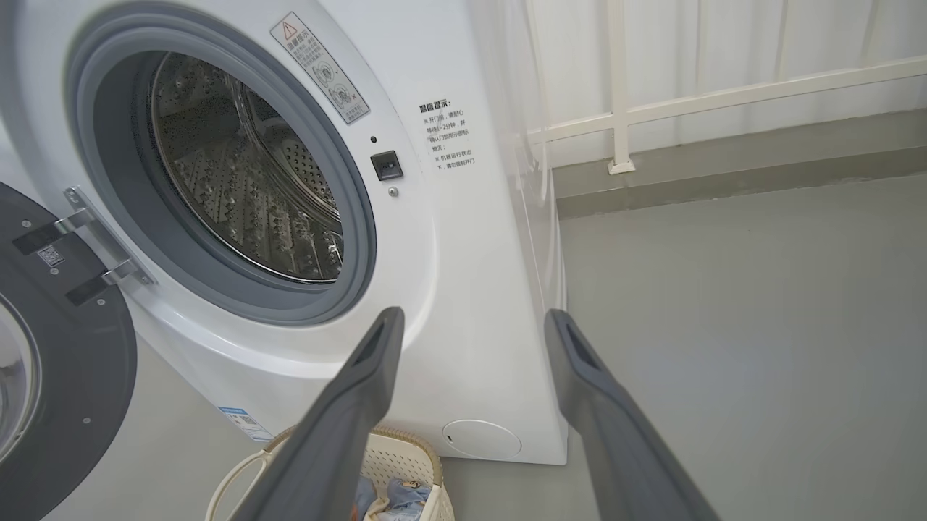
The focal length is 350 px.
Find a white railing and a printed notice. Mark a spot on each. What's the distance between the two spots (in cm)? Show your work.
White railing: at (668, 111), depth ≈ 86.9 cm
Printed notice: at (445, 125), depth ≈ 23.3 cm
Gap in the image plane ≈ 60.2 cm
Depth gap = 86.9 - 23.3 = 63.6 cm
Total distance = √(gap in the image plane² + depth gap²) = √(60.2² + 63.6²) = 87.6 cm
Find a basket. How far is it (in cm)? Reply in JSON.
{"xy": [400, 456], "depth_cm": 47.0}
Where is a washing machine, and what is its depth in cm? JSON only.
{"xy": [271, 147], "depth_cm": 66.6}
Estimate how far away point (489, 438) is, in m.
0.457
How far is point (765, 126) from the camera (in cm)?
95.3
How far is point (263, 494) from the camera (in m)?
0.053
